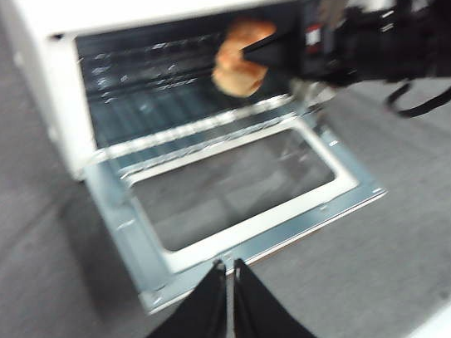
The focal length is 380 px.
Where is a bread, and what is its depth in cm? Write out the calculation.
Position in the image: (237, 76)
Opposite edges: (234, 96), (250, 19)
Span in the image = √((250 - 234)² + (96 - 19)²) = 79 px
Physical span ≈ 8.1 cm
Depth = focal length × physical span / span in the image = 380 × 8.1 / 79 = 39.0 cm
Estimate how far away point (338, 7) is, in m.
0.370
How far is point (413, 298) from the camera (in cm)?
40.6
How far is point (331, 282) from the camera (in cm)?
40.0
